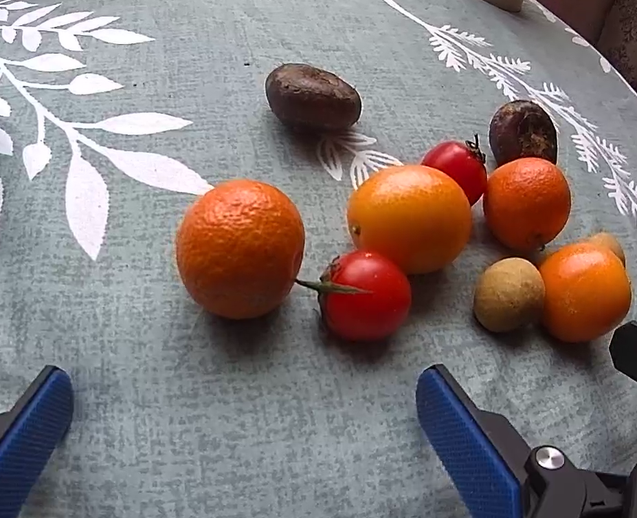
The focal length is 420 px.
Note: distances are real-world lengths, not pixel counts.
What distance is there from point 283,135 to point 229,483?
139 millimetres

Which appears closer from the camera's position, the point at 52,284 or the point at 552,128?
the point at 52,284

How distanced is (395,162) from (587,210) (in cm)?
11.6

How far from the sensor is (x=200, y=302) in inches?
4.42

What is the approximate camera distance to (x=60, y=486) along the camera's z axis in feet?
0.278

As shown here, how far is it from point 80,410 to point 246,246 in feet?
0.216

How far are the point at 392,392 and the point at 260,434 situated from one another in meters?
0.041

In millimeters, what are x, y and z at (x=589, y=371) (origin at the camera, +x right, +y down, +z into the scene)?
(111, 44, 140)

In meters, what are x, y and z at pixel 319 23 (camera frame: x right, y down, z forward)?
(0.006, -0.153, 0.246)

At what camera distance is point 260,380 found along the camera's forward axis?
11.6 cm

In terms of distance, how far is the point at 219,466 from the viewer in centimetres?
10.0

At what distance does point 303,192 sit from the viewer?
6.38 inches

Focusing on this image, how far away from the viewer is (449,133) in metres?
0.206

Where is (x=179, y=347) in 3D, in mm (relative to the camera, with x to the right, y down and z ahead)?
(-40, 26, 117)

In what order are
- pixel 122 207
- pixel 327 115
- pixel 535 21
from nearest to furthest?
pixel 122 207
pixel 327 115
pixel 535 21

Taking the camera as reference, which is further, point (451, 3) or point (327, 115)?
point (451, 3)

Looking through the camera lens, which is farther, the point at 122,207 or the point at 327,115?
the point at 327,115

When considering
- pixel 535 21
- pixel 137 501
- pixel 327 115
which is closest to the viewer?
pixel 137 501

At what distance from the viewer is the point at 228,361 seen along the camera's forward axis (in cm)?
11.8

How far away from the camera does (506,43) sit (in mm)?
299

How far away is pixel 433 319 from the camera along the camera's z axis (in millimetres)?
141

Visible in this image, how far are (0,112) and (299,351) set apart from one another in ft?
0.598

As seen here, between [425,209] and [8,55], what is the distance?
24.9cm
